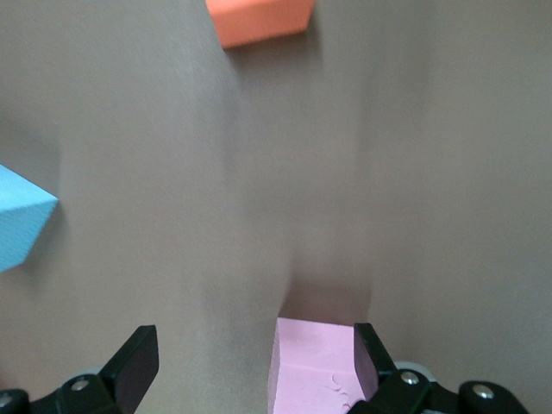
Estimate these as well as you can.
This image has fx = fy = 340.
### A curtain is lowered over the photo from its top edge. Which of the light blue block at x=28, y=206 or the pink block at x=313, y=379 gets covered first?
the light blue block

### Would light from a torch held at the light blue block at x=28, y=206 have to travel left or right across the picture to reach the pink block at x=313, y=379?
right

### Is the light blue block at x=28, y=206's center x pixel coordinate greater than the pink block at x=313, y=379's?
no

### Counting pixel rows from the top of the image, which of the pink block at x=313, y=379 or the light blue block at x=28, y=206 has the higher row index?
the pink block

